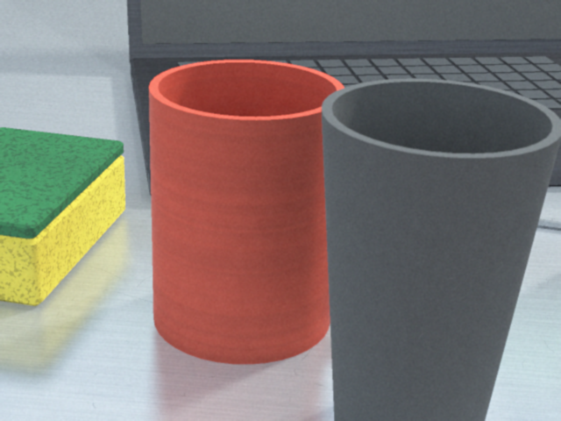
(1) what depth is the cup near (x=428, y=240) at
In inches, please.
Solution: 10.5
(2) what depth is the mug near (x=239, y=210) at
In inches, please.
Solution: 13.2
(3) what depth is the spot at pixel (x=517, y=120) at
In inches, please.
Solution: 11.9
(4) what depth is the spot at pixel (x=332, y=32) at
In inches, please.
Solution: 27.6
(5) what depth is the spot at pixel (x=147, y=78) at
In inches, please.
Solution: 24.9
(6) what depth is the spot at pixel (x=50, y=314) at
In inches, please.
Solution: 15.3
